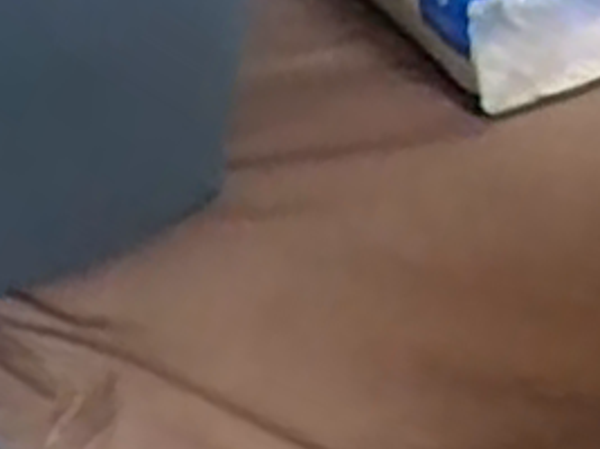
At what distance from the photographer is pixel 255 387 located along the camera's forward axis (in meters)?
0.542

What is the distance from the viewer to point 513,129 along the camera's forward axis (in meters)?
0.560

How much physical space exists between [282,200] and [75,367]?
91 mm

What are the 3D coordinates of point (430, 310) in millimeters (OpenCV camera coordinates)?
(45, 30, 552)

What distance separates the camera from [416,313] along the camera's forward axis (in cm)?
55.1

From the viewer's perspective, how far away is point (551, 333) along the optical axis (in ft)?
1.827

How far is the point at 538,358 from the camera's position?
1.826ft

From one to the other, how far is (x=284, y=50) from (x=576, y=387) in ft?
0.582

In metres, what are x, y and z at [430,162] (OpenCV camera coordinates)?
(0.045, -0.021, 0.546)

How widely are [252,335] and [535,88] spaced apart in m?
0.133

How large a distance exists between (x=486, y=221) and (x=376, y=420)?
0.079 m

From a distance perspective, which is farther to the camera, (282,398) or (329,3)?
(329,3)

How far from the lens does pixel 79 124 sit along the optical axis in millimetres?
517

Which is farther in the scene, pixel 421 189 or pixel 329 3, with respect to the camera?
pixel 329 3

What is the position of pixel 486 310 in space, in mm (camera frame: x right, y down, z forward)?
(65, 30, 553)

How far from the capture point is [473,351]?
1.813 ft

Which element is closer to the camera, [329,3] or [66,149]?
[66,149]

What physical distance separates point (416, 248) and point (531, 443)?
0.269 ft

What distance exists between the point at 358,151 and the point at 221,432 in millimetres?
115

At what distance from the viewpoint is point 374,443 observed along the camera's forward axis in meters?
0.549

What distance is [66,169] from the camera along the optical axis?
0.522m
